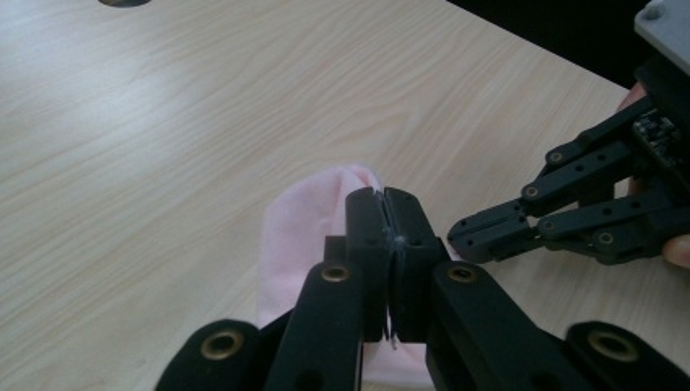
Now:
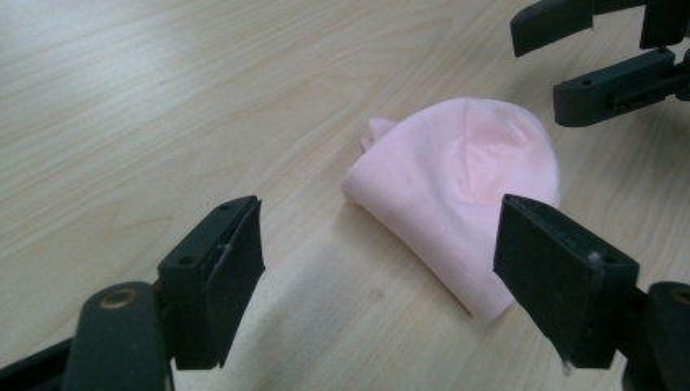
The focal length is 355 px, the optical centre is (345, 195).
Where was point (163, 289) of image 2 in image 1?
on the gripper
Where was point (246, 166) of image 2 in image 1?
[189, 310]
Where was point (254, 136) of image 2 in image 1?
[199, 272]
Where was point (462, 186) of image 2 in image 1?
hidden
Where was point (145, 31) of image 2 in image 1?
[98, 155]
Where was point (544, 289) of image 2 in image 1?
on the gripper
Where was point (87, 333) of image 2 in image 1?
on the gripper
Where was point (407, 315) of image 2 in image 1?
out of view
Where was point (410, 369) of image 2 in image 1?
out of view
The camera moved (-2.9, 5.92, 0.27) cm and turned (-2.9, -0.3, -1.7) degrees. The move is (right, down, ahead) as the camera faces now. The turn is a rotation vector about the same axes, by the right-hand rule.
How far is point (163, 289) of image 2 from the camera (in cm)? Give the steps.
In image 1: it moves with the camera, so can't triangulate
Estimated depth ≈ 6.5 cm
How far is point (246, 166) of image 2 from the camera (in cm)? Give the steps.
In image 1: (189, 310)
Lens distortion: small
Without the rotation = (189, 310) rotated by (2.9, 0.3, 1.7) degrees = (190, 286)
Shift in y = 286 − 166 = 120 px
Pixels from centre = 286 − 195 = 91 px
Depth = (focal length × move down − pixels from centre × move ahead) ÷ shift = (355 × 5.92 − 91 × 0.27) ÷ 120 = (2101.6 − 24.57) ÷ 120 = 2077.03 ÷ 120 = 17.3 cm
